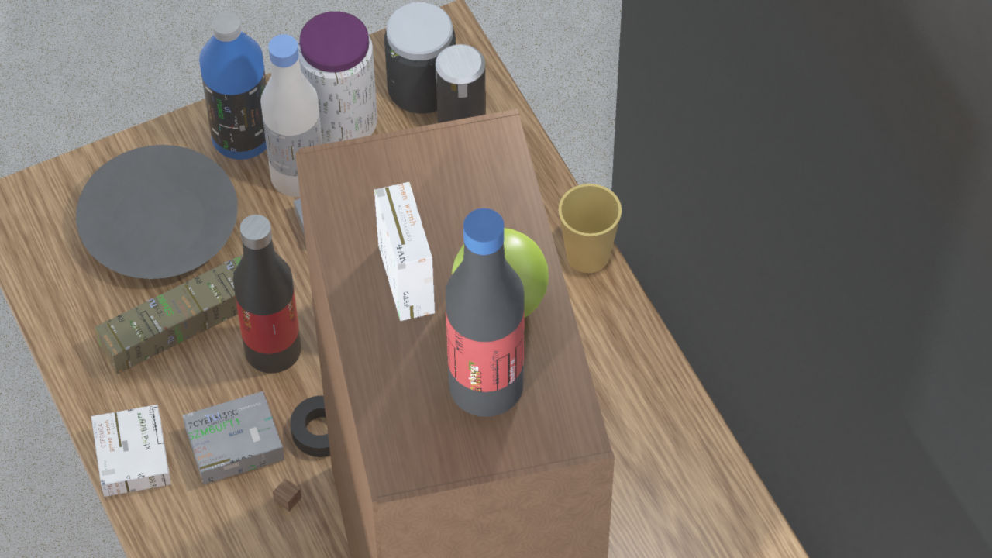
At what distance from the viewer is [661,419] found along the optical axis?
2.813 metres

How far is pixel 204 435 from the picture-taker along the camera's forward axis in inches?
109.19

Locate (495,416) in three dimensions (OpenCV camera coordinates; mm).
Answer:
(0, 110, 2171)

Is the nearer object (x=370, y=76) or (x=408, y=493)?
(x=408, y=493)

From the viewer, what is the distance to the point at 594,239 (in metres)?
2.838

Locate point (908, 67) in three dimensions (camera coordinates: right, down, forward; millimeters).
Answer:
(392, -201, 2584)

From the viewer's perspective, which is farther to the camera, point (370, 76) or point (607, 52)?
point (607, 52)

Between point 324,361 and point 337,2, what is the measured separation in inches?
62.32

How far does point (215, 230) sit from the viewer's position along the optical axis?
9.603 feet

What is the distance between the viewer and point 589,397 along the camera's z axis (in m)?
2.179

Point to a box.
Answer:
(170, 318)

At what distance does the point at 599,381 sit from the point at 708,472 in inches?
6.04

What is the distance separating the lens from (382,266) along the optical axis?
2248 mm

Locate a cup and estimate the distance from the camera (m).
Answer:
[589,225], 2.915 m

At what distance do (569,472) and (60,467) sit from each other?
1.572 m

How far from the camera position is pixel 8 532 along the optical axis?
139.30 inches

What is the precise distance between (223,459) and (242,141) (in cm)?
39.1

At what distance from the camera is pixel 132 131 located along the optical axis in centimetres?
301.3

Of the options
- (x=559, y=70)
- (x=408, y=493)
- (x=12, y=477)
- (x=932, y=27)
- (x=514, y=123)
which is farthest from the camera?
(x=559, y=70)
